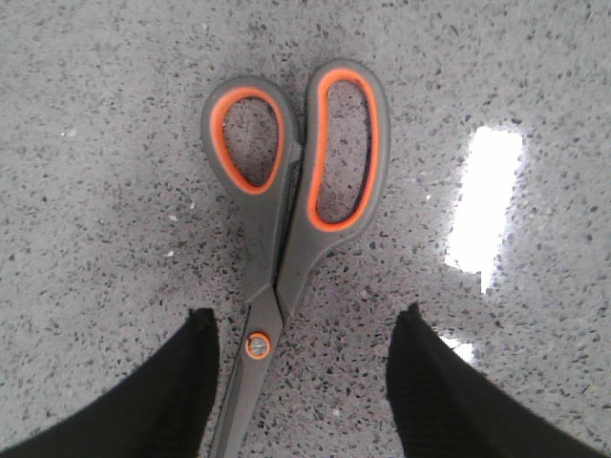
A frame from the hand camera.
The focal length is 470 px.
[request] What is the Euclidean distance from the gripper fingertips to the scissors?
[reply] 80mm
